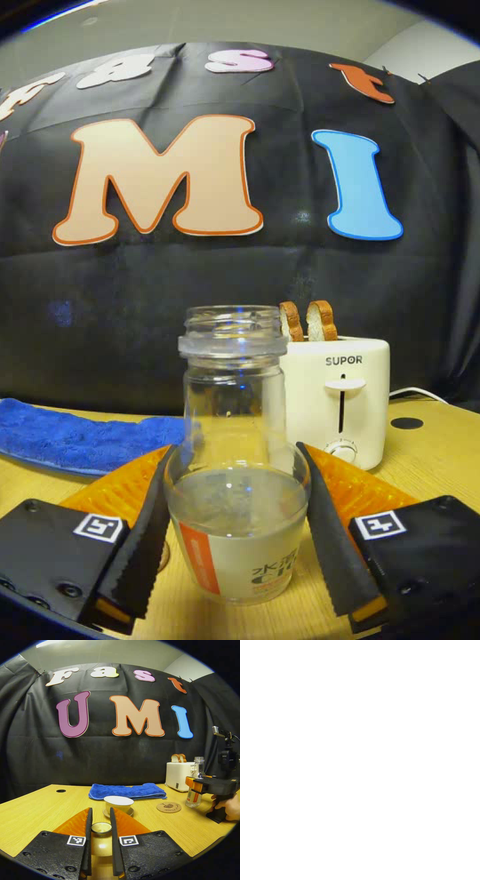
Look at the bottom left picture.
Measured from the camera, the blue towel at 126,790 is 17.6 in away.
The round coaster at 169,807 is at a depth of 12.2 in.
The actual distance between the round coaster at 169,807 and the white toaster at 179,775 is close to 8.9 in.
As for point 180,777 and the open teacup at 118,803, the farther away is point 180,777.
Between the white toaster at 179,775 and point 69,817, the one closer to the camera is point 69,817.
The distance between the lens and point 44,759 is 22.1 in.
